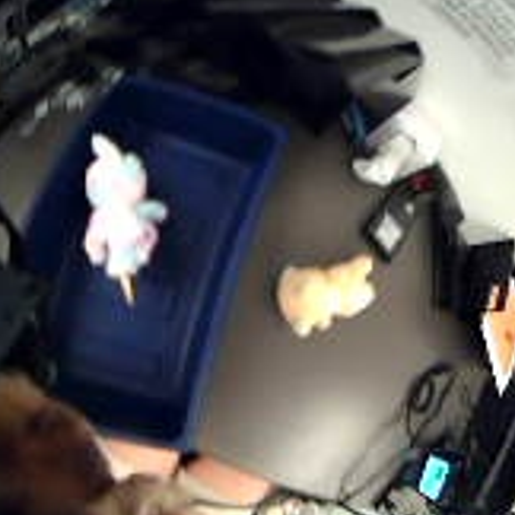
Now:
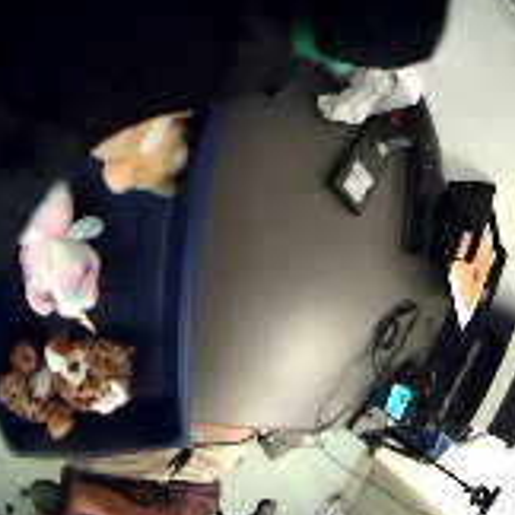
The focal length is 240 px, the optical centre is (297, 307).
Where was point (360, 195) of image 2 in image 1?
[391, 244]
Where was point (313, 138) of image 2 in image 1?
[349, 195]
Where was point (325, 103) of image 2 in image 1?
[359, 166]
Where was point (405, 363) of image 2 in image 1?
[442, 436]
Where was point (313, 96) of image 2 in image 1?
[349, 163]
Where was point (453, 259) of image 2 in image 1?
[483, 310]
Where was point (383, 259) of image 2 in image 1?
[415, 311]
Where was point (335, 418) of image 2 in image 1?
[362, 485]
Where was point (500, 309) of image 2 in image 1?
out of view
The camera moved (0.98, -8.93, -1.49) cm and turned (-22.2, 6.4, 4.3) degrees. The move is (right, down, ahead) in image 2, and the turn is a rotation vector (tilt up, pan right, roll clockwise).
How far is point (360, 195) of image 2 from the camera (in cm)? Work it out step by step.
Match in image 1: (391, 244)
Lens distortion: too large to triangulate
Estimated depth ≈ 37.0 cm
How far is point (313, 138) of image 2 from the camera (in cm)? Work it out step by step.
Match in image 1: (349, 195)
Lens distortion: too large to triangulate
Estimated depth ≈ 32.6 cm
